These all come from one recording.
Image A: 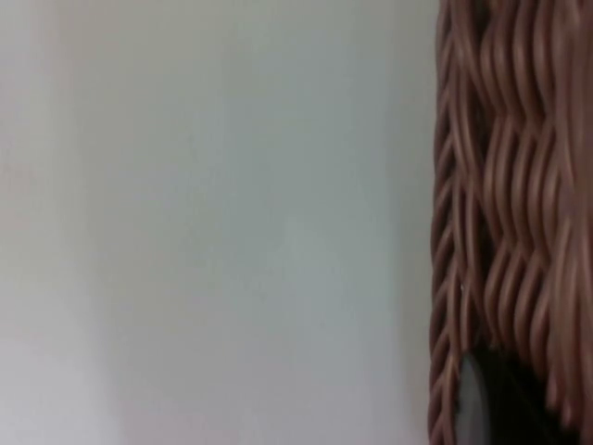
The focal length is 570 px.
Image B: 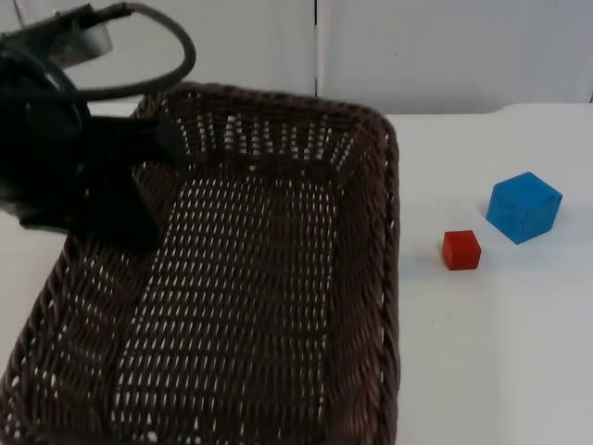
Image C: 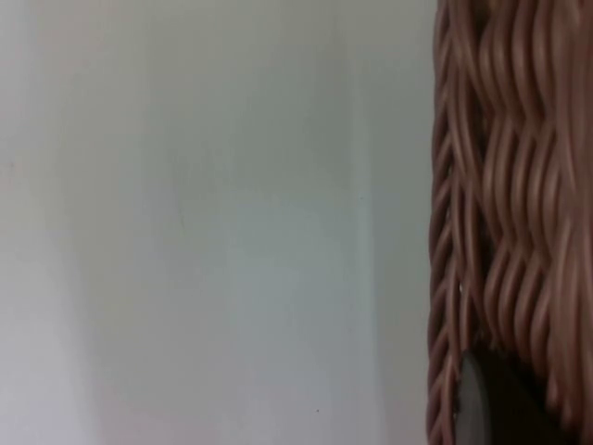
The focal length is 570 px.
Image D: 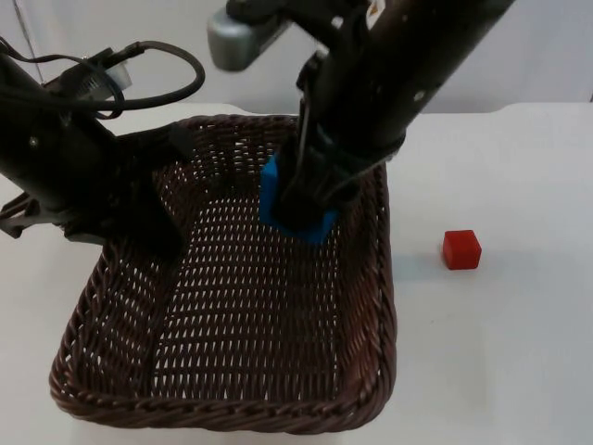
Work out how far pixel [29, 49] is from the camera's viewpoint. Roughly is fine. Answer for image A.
Approximately 23 centimetres.

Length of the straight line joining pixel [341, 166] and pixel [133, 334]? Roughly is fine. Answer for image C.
Roughly 10 centimetres.

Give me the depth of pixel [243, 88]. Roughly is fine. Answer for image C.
Depth: 20 centimetres.

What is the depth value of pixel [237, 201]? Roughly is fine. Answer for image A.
Around 25 centimetres.

